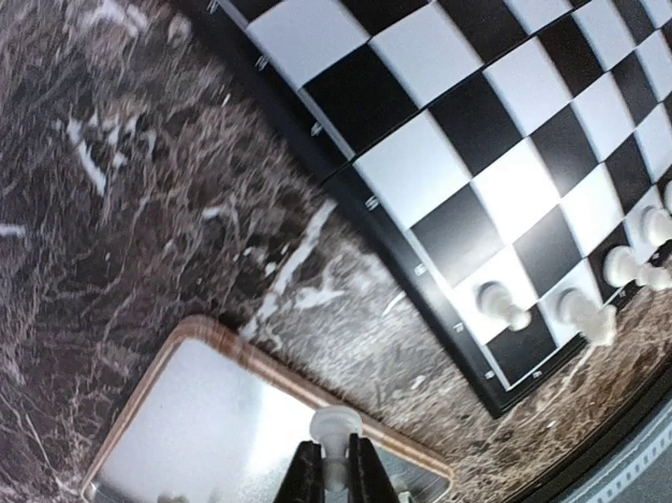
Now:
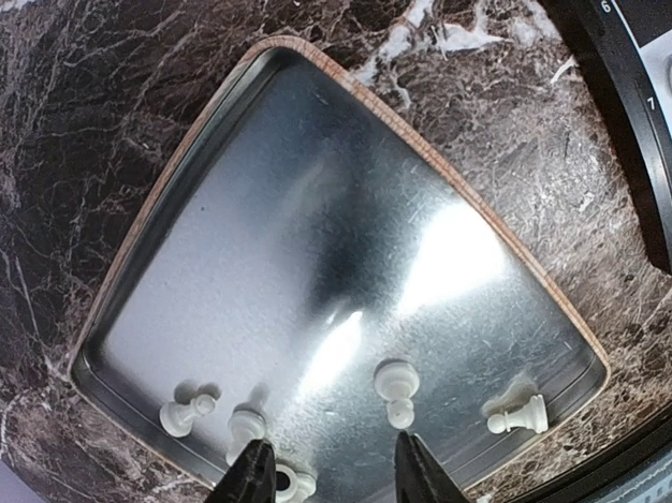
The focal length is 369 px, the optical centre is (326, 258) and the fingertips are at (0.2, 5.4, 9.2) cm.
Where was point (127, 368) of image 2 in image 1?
[123, 488]
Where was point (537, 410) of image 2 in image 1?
[403, 502]
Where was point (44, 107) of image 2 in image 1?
[33, 324]
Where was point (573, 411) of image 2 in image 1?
[435, 499]
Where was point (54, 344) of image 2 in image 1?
[63, 470]
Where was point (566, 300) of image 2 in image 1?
[409, 440]
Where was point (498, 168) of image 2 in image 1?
[347, 374]
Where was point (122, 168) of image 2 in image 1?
[103, 375]
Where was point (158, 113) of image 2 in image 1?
[120, 345]
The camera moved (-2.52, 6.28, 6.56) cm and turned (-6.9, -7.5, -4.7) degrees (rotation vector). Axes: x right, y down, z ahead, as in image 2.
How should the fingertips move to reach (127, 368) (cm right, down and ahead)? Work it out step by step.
In image 1: (123, 488)
Lens distortion: too large to triangulate
Depth ≈ 14.3 cm
Right of the camera ≈ -8.9 cm
Down from the camera ≈ 4.9 cm
Offset = (right, down, depth) - fingertips = (-8.9, 4.9, 14.3) - (0.2, 5.4, 9.2) = (-9.1, -0.5, 5.1) cm
Between the fingers? no
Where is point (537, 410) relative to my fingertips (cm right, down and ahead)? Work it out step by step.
In image 1: (403, 502)
Lens distortion: too large to triangulate
Depth ≈ 11.8 cm
Right of the camera ≈ 8.1 cm
Down from the camera ≈ 5.8 cm
Offset = (right, down, depth) - fingertips = (8.1, 5.8, 11.8) - (0.2, 5.4, 9.2) = (7.9, 0.4, 2.6) cm
Between the fingers? no
